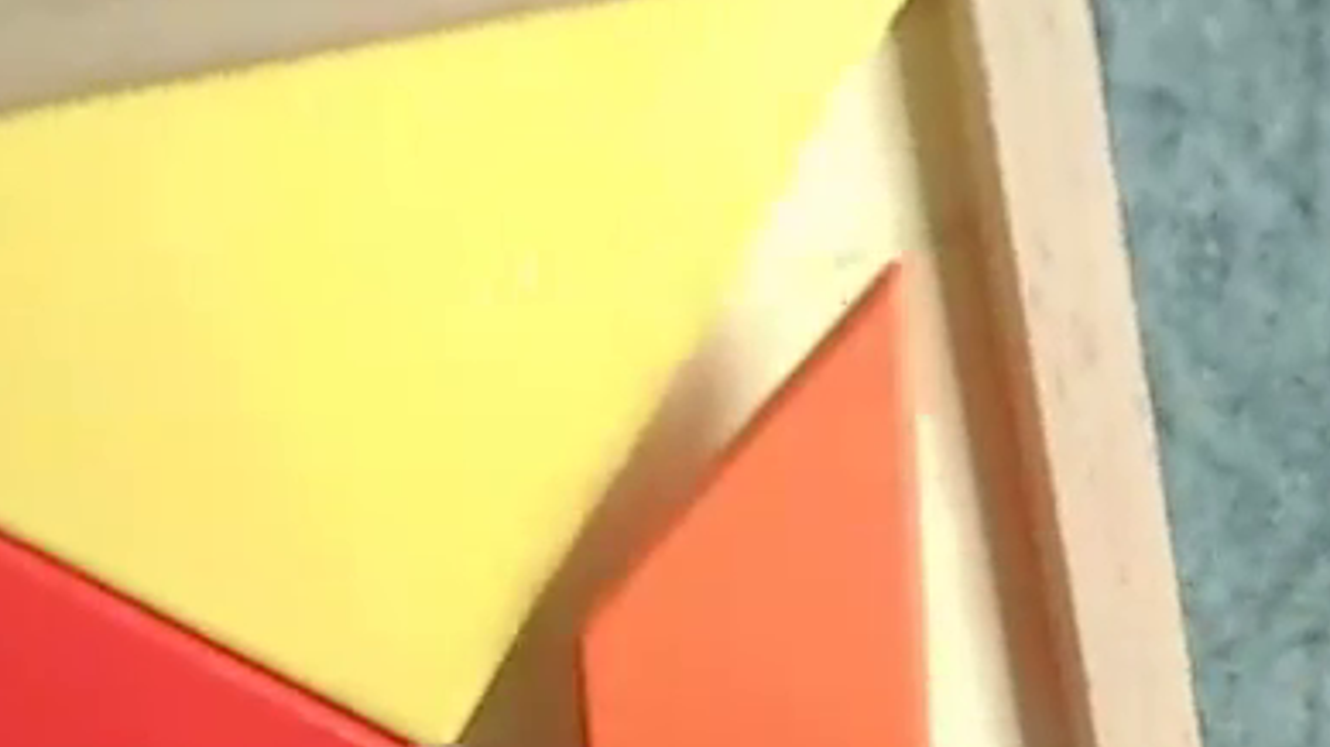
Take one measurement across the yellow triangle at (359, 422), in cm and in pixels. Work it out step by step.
True span ≈ 4.8 cm
Endpoints: (291, 64), (419, 737)
Span in pixels = sqrt((419 - 291)^2 + (737 - 64)^2) = 685 px
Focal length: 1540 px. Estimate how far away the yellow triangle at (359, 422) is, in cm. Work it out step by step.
Distance = focal length * true span / span in pixels = 1540 * 4.8 / 685 = 10.8 cm
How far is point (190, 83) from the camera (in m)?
0.103
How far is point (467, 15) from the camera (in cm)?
10.7
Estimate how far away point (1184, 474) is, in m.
0.138
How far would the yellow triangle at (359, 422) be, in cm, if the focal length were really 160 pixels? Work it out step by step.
Distance = focal length * true span / span in pixels = 160 * 4.8 / 685 = 1.1 cm
